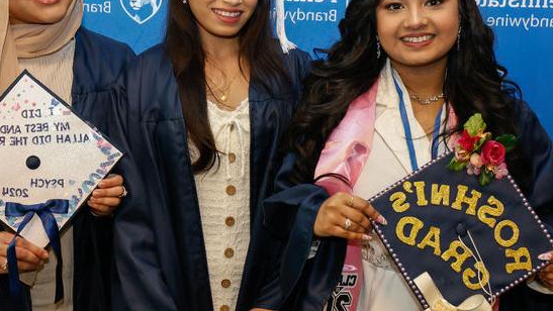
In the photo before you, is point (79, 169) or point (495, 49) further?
point (495, 49)

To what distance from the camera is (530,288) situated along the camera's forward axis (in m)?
2.11

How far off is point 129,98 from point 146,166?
0.22 metres

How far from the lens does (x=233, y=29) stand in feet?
7.39

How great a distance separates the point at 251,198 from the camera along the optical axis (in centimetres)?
227

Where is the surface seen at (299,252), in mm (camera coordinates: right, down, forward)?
(65, 273, 2049)

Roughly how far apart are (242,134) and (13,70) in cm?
74

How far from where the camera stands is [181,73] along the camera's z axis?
88.8 inches

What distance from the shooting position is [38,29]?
232 centimetres

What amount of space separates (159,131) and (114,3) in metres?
1.24

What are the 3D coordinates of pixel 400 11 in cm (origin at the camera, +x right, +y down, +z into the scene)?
(35, -40, 208)

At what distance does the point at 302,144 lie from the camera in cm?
218

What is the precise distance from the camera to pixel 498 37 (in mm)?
3249

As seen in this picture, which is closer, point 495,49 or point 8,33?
point 8,33

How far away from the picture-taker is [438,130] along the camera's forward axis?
2.09 metres

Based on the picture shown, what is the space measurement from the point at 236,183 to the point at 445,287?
72cm

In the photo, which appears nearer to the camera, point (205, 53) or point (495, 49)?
point (205, 53)

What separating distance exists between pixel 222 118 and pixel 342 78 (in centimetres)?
38

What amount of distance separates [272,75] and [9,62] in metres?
0.82

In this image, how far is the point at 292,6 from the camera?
324cm

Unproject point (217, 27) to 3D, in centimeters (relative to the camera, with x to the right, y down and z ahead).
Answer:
(-18, -39, 224)
